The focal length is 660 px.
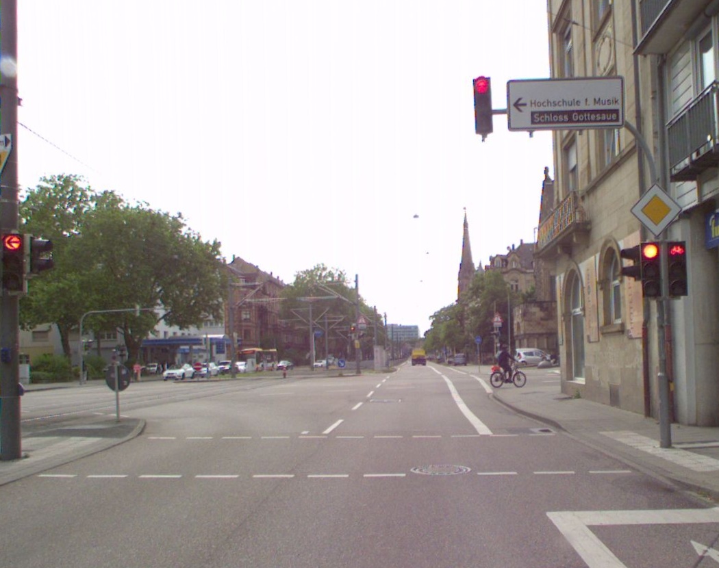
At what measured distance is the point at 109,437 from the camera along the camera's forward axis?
12.3 metres

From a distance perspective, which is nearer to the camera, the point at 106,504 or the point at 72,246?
the point at 106,504

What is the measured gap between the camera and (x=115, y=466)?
29.7 ft

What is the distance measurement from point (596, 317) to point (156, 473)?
12.3m

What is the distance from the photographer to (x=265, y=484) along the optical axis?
7503 millimetres

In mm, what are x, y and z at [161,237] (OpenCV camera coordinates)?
(-19954, -4414, 69827)

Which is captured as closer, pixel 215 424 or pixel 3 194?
pixel 3 194

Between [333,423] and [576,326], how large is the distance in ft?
31.8

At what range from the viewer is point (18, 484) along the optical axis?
7778 millimetres

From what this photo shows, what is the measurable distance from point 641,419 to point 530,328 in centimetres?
5936

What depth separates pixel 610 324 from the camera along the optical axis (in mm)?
16220

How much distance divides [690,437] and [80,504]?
8.89 metres

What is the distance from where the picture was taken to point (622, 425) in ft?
39.9

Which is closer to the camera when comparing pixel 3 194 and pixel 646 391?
pixel 3 194

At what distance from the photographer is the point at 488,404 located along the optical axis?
20477mm

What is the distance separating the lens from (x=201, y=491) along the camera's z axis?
7255 mm

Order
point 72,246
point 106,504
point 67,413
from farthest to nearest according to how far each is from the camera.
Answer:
point 72,246 → point 67,413 → point 106,504

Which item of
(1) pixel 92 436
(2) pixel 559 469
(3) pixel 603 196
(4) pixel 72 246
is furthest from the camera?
(4) pixel 72 246

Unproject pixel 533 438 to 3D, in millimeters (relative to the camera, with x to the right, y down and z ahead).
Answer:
(3004, 2649, 11102)

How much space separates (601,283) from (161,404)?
14.3 metres

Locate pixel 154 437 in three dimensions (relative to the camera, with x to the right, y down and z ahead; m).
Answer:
(-3.75, 2.83, 12.31)

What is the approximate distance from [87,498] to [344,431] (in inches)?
257

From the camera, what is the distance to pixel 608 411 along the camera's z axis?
14.1m
